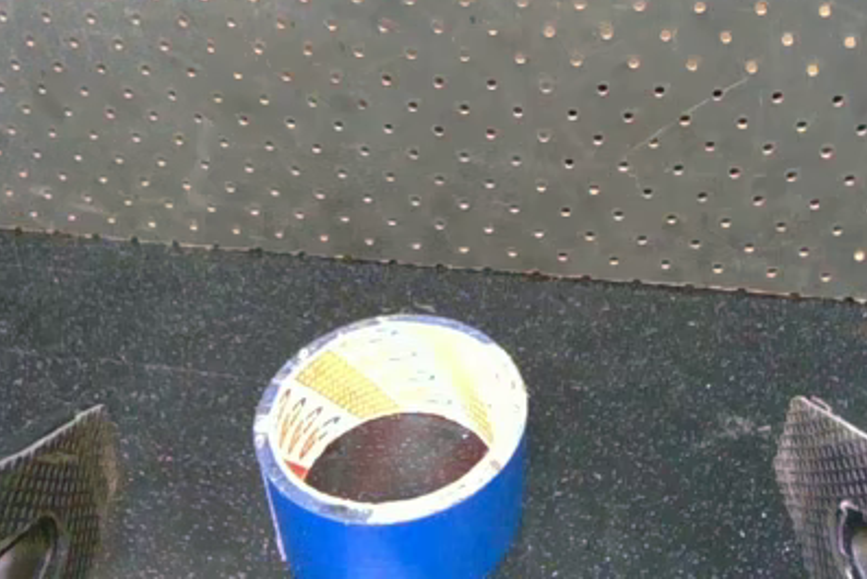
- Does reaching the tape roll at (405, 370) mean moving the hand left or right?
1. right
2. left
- 2. left
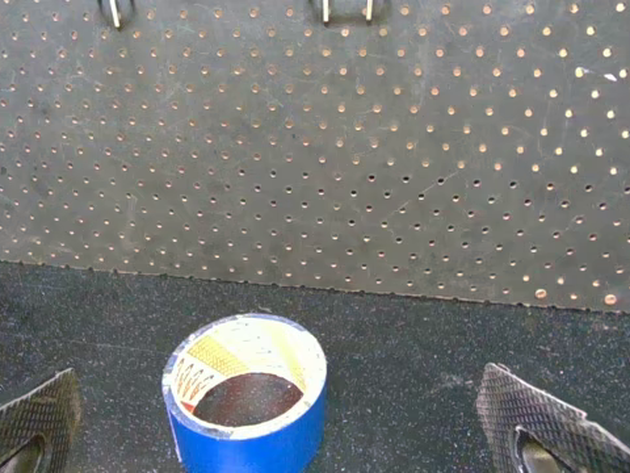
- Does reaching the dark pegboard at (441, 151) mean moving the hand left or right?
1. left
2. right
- 2. right
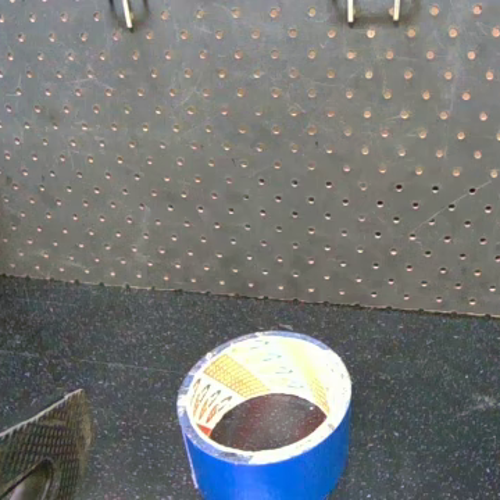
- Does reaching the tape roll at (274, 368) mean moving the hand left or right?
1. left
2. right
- 1. left
